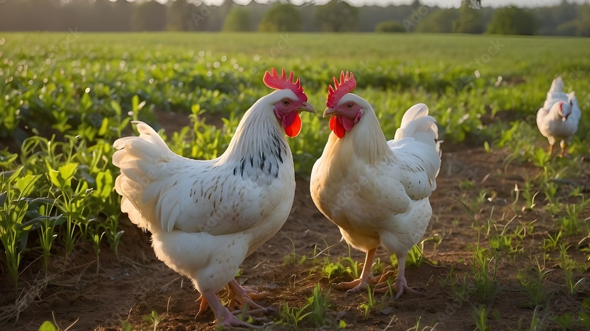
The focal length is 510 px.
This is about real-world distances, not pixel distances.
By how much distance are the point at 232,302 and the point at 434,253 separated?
191 cm

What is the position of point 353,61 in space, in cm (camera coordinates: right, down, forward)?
(203, -363, 1780)

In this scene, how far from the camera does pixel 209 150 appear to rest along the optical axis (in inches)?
221

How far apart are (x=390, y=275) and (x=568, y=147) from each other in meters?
4.90

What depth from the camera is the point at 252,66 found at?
14.2 meters

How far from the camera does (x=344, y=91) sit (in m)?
3.65

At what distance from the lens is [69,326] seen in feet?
10.3

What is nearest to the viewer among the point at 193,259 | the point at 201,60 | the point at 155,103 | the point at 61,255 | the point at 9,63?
the point at 193,259

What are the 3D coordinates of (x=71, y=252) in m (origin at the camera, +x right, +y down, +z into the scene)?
(-1.78, 0.70, 4.05)

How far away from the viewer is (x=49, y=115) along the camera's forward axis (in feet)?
23.1

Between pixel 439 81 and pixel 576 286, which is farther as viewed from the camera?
pixel 439 81

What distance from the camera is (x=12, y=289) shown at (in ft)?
11.9

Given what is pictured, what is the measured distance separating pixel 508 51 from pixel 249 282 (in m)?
18.2

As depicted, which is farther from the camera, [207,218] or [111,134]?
[111,134]

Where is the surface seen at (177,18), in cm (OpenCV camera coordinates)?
(-581, -731, 2515)

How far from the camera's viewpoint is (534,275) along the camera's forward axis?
3769mm

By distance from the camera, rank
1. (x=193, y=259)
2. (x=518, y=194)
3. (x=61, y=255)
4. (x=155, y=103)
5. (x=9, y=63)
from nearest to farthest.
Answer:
(x=193, y=259), (x=61, y=255), (x=518, y=194), (x=155, y=103), (x=9, y=63)

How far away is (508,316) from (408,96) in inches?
298

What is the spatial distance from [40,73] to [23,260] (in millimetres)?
7789

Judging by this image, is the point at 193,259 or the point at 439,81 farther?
the point at 439,81

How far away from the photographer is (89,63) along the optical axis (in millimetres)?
12919

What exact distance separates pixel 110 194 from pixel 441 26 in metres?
7.82

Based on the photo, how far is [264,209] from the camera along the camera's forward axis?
3174 millimetres
